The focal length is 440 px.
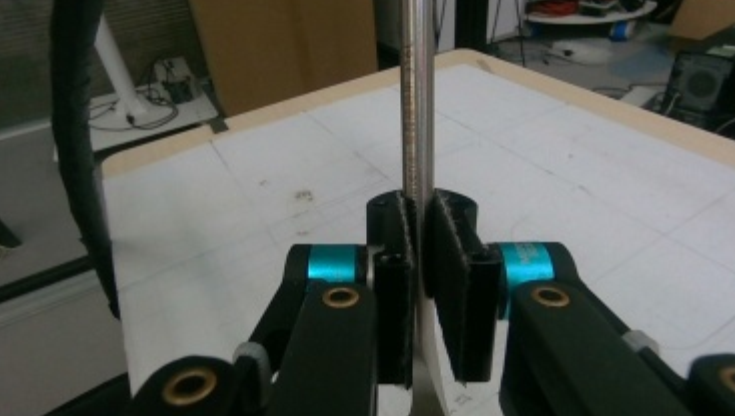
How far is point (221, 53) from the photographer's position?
1.720 m

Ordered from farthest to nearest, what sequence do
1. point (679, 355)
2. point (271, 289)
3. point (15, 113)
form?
point (15, 113) → point (271, 289) → point (679, 355)

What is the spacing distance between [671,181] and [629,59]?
2.406m

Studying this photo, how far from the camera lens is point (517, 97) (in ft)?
1.786

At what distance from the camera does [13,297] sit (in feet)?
4.283

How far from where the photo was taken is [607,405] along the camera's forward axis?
48 mm

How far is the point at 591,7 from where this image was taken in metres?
2.604

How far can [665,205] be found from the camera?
1.157ft

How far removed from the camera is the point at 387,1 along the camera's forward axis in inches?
86.76

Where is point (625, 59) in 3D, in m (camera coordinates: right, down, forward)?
(1.405, -0.812, 2.342)

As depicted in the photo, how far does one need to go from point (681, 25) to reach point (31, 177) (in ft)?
10.744

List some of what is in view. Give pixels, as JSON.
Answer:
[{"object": "metal shaft", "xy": [415, 93]}]

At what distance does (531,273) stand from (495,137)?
411 mm

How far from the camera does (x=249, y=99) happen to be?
6.101 feet

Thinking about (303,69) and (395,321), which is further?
(303,69)

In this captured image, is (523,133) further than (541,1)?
No

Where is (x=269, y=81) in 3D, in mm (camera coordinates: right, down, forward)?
(-416, -540, 1855)

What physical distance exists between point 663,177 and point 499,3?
2259 millimetres
